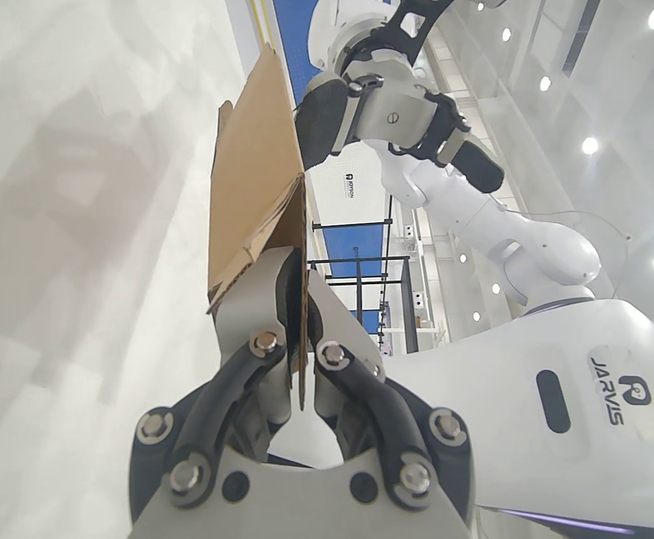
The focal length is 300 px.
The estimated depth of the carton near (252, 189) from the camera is 10.8 cm.
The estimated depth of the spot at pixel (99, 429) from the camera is 18.6 cm.
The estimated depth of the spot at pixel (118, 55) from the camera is 21.2 cm.
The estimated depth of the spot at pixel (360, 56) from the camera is 25.1 cm.
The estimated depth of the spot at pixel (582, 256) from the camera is 46.8 cm.
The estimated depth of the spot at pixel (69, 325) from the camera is 16.8 cm.
